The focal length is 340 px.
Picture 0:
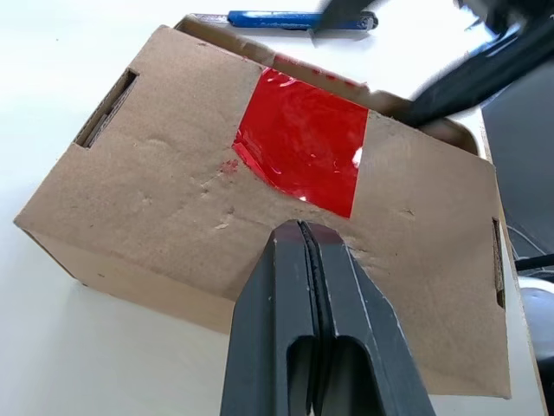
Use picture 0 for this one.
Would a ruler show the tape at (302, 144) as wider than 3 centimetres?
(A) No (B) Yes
(B) Yes
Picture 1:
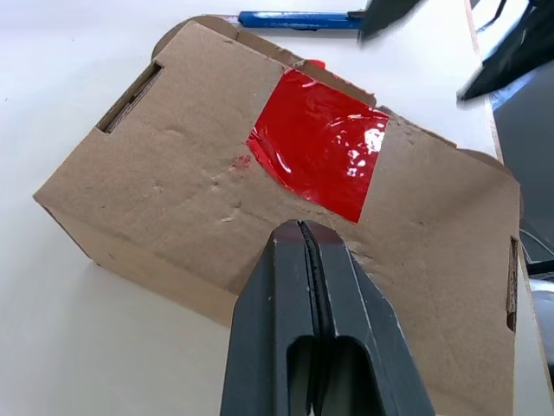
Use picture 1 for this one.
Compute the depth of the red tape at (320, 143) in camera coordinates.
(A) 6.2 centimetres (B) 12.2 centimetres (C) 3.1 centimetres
(B) 12.2 centimetres
